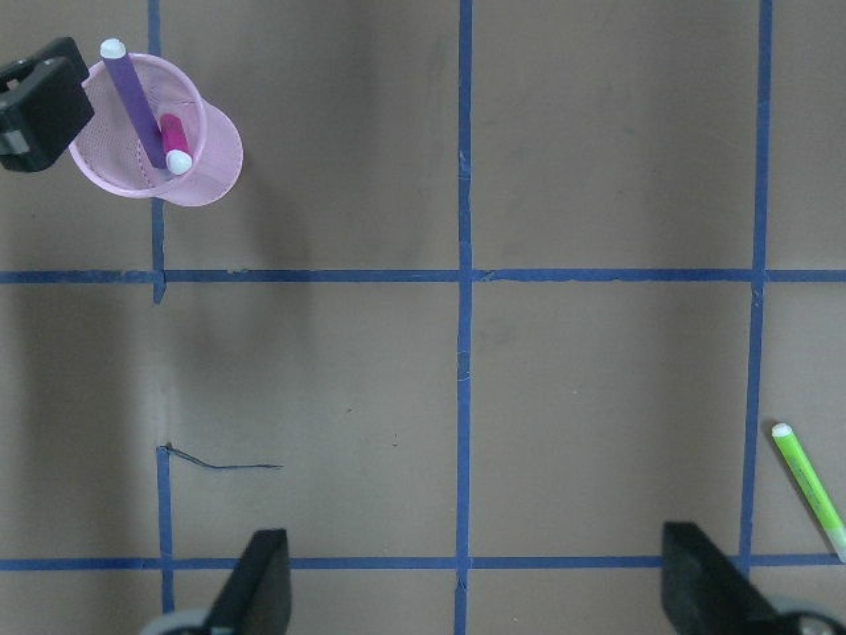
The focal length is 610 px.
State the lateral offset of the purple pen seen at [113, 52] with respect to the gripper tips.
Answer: 18.1 cm left
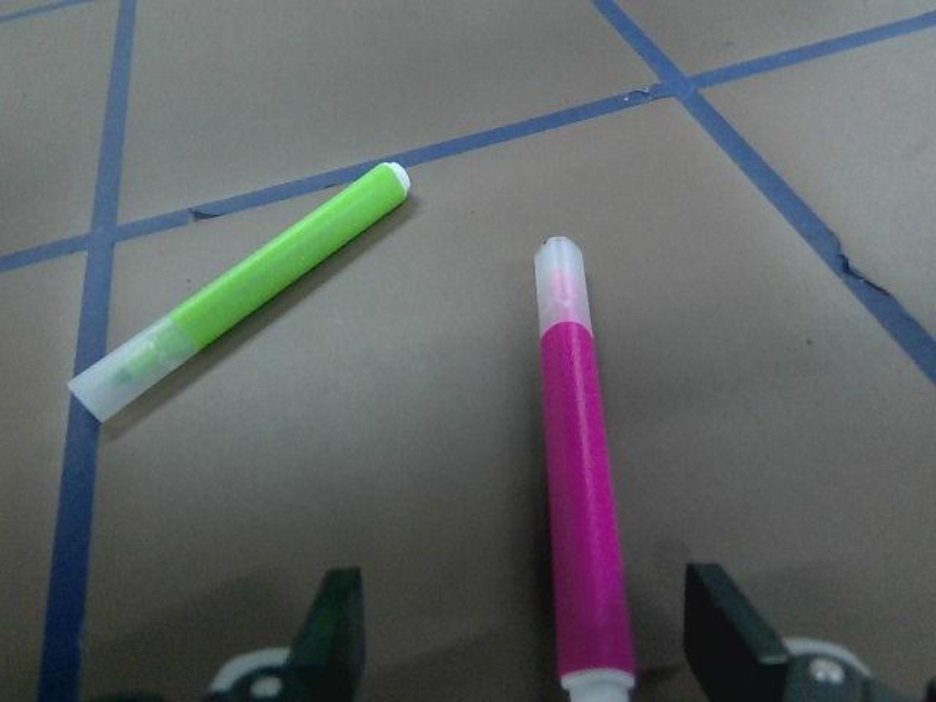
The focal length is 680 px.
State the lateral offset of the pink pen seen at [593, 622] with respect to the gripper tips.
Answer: 1.4 cm right
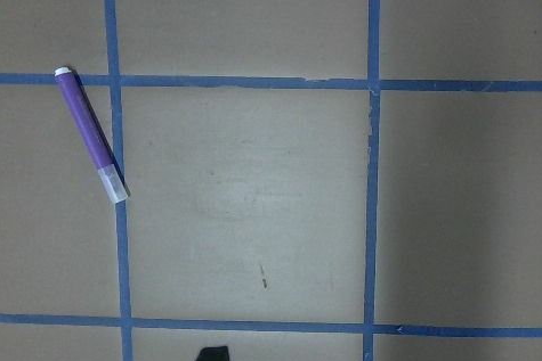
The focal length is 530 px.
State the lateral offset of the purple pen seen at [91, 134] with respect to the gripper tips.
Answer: 25.6 cm left
